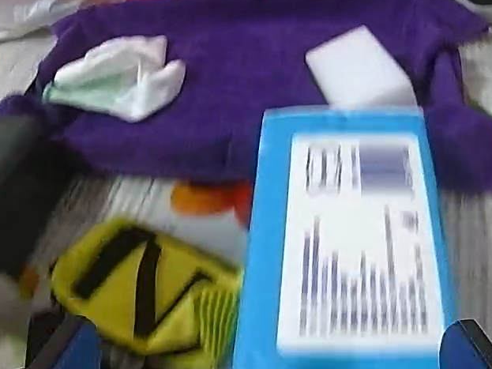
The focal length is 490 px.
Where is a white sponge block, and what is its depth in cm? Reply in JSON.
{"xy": [353, 69], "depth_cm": 30.5}
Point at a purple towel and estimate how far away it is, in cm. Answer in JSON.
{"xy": [243, 45], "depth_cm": 41.7}
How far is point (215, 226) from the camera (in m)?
0.291
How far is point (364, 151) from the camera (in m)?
0.234
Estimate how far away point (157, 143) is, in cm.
29.6
